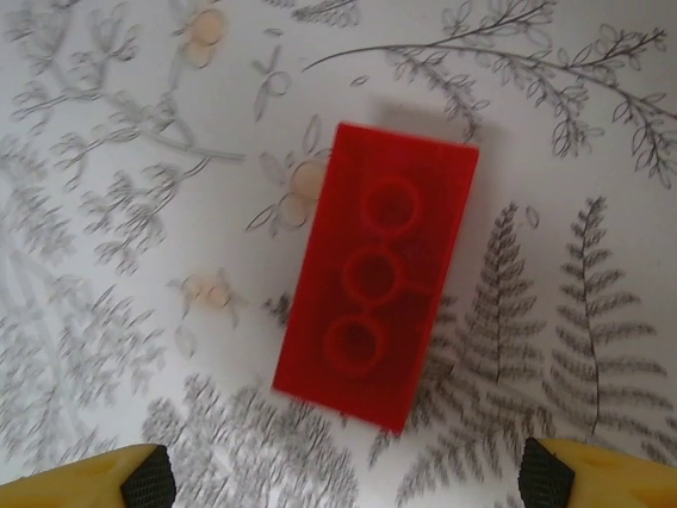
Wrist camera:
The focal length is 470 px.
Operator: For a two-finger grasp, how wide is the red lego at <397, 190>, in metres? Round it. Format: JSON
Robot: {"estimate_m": 0.03}
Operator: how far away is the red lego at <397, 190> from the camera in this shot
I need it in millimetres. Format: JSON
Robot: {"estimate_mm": 101}
